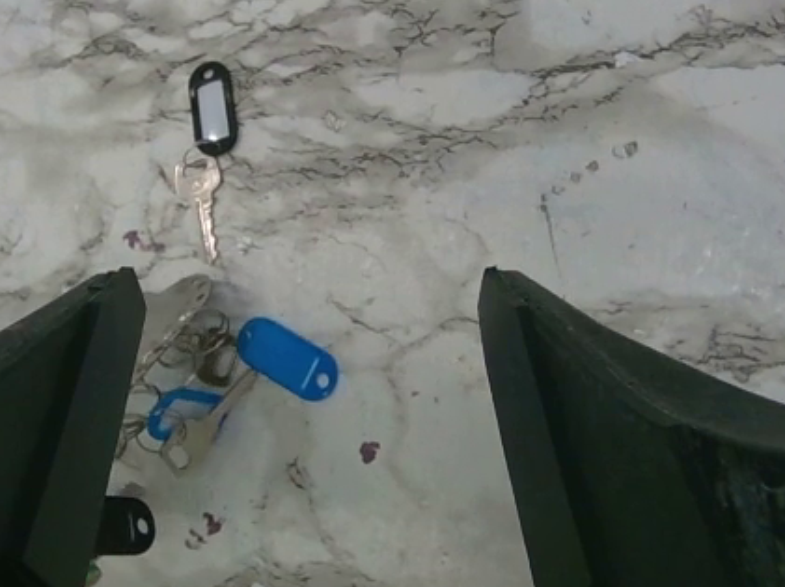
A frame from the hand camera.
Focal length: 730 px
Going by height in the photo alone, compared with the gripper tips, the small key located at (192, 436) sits lower.
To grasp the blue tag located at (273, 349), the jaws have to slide left.
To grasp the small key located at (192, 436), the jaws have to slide left.
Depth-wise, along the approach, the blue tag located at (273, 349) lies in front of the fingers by 6.9 cm.
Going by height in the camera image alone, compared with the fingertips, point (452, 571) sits lower.
